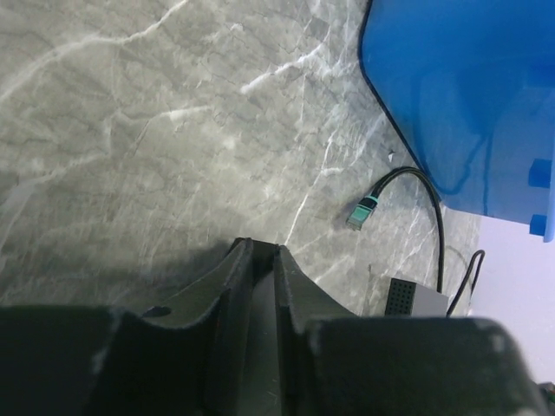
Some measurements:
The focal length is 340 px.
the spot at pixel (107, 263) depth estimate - 120mm
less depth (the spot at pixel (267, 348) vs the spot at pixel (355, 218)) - The spot at pixel (267, 348)
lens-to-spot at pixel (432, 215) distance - 447mm
